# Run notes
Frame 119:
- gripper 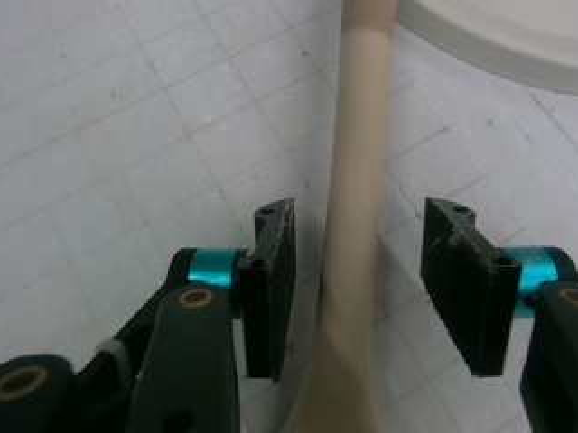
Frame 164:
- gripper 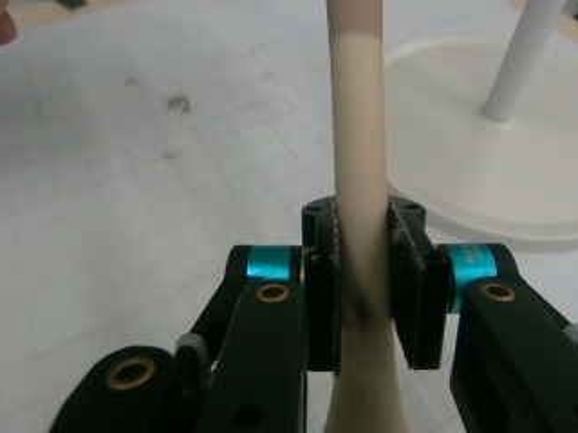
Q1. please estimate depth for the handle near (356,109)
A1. 9.4 cm

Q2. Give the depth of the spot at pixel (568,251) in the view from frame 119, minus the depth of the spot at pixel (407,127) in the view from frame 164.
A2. -15.0 cm

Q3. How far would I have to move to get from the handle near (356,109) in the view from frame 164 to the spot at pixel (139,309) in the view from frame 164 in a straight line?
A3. 16.0 cm

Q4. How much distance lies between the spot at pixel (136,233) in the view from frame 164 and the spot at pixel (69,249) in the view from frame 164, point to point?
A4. 3.6 cm

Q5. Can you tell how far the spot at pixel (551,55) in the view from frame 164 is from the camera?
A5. 30.2 cm

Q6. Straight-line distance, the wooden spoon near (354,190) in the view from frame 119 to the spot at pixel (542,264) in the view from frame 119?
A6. 4.6 cm

